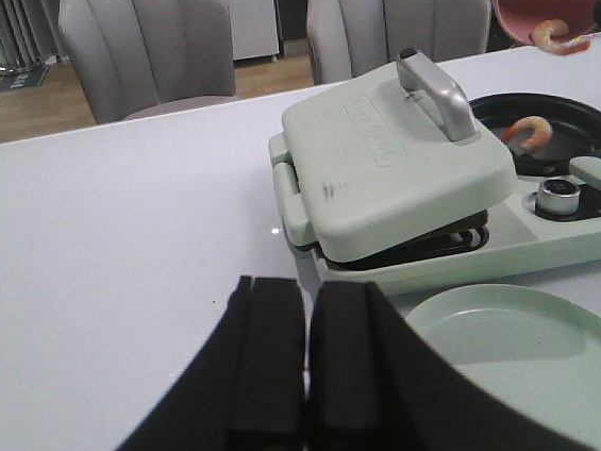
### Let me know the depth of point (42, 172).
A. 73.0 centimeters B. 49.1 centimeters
A

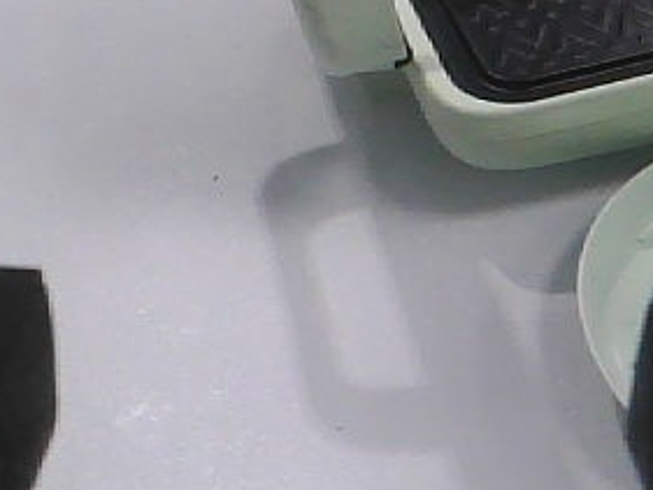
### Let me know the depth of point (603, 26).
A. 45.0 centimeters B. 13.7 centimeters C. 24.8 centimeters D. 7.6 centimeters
A

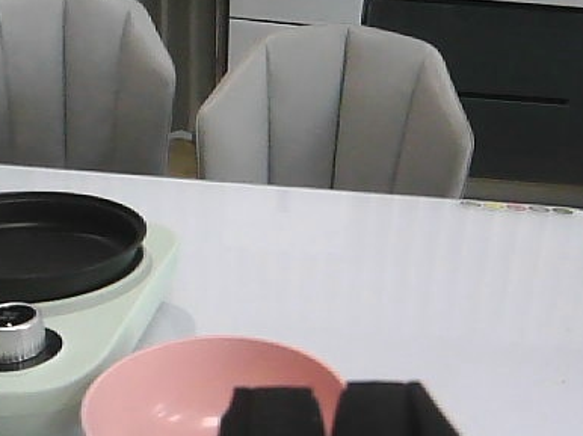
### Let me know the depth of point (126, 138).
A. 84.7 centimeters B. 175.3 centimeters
B

